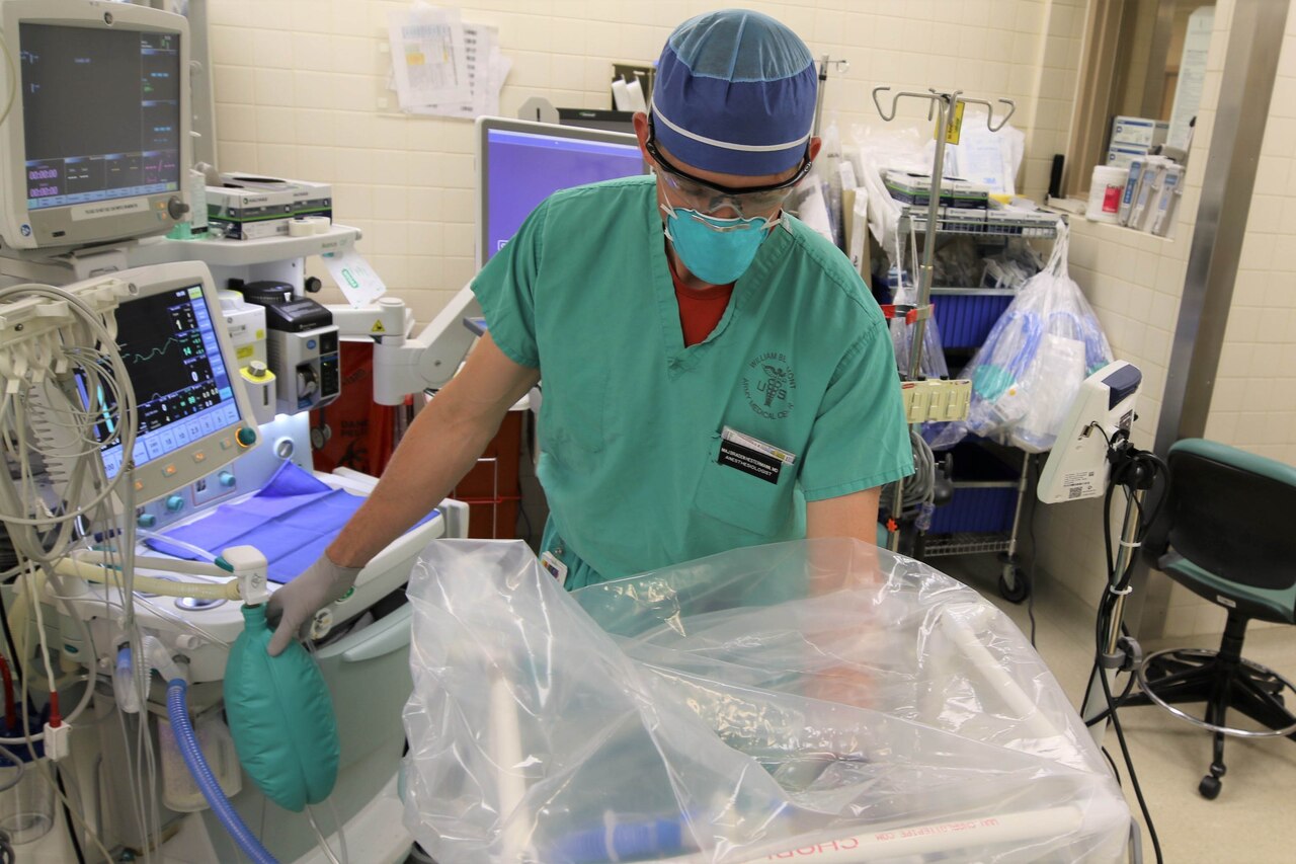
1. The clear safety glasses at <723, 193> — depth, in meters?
It's 1.73 m away.
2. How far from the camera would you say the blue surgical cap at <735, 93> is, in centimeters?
Depth: 169 cm.
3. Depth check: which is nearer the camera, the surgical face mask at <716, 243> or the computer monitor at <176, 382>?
It's the surgical face mask.
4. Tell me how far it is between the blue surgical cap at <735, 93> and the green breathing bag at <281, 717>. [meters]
That's roughly 0.93 m.
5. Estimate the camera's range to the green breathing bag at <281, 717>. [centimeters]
Around 192 cm.
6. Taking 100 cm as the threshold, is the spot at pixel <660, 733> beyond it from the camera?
yep
